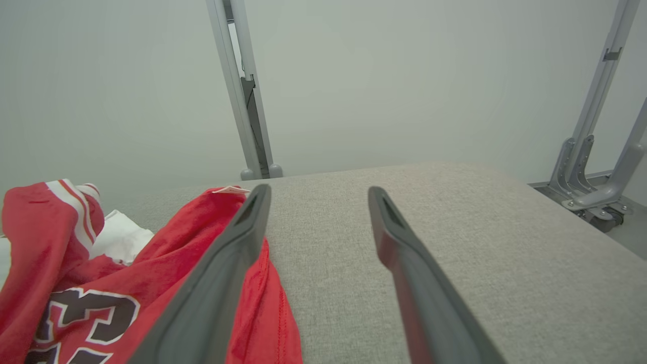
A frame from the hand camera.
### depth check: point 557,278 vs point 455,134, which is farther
Point 455,134

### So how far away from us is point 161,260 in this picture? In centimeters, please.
20.0 cm

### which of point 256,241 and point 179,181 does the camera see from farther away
Point 179,181

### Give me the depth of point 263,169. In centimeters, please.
77.5 cm

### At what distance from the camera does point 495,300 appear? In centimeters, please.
19.0 cm

